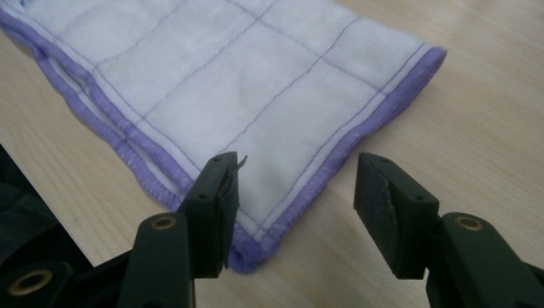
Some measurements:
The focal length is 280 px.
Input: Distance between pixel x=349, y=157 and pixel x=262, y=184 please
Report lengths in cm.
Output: 4.3cm
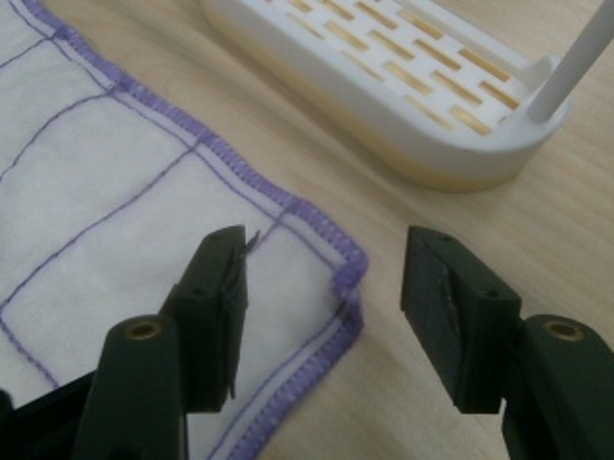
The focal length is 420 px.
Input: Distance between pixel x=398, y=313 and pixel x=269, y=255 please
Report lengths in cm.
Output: 4.6cm
